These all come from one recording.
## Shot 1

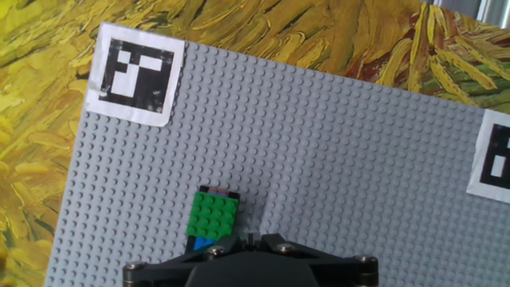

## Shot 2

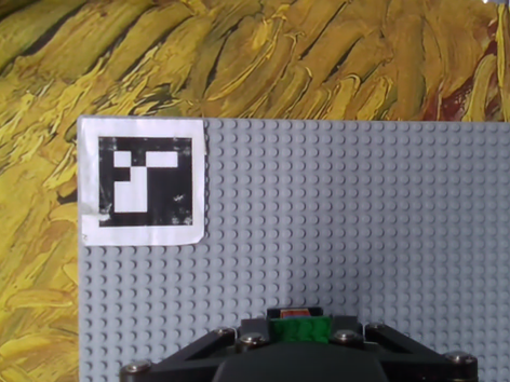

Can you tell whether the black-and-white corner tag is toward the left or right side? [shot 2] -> Left
